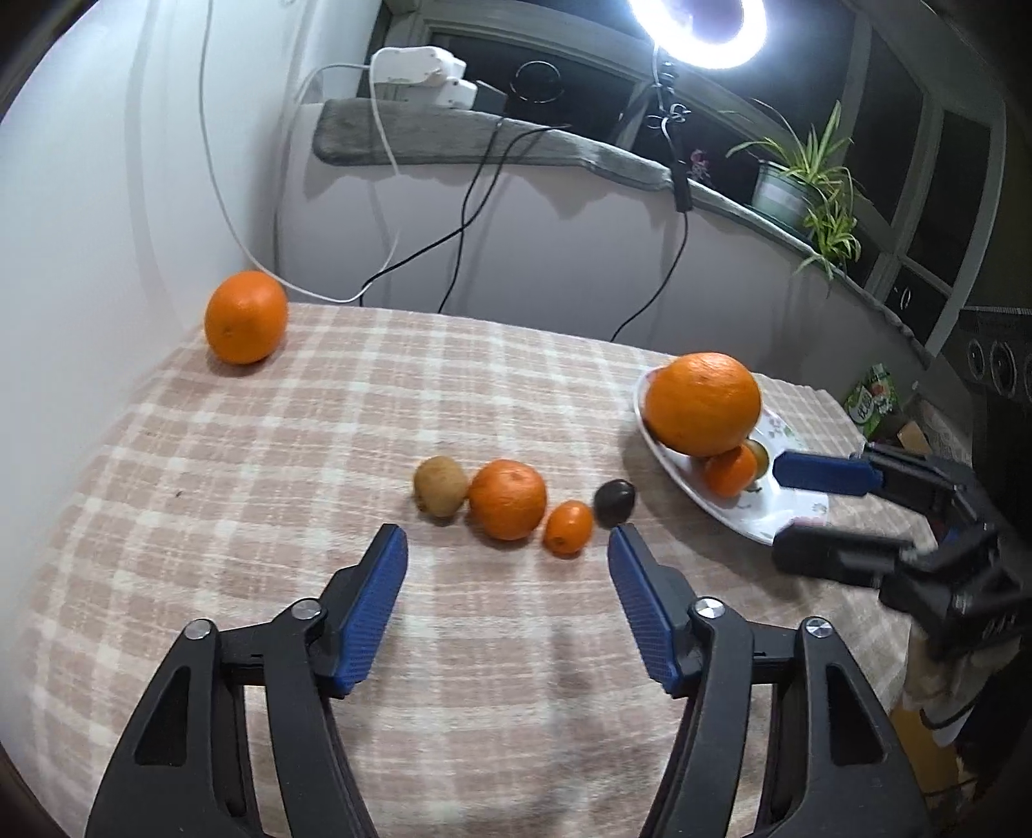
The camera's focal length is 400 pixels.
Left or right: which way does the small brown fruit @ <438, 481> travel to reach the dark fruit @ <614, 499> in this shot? right
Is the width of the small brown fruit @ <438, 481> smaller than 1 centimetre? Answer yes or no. No
